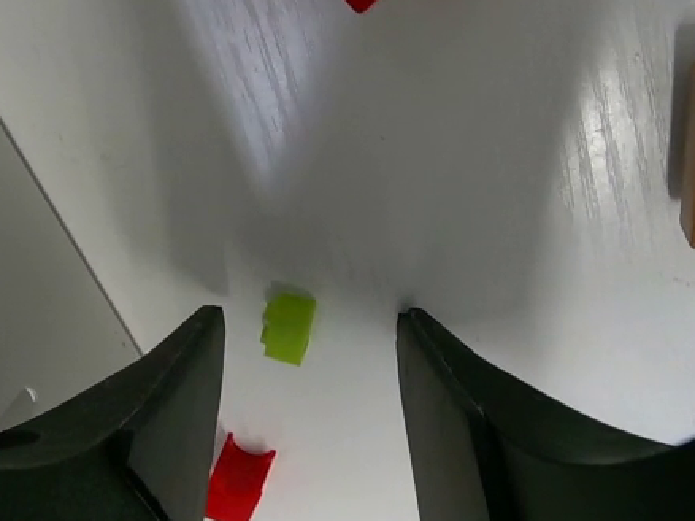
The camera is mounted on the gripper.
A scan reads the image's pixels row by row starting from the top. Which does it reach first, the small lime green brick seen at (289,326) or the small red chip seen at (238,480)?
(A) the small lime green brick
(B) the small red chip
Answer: (A) the small lime green brick
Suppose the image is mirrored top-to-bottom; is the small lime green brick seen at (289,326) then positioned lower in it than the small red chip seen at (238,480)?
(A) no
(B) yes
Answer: (B) yes
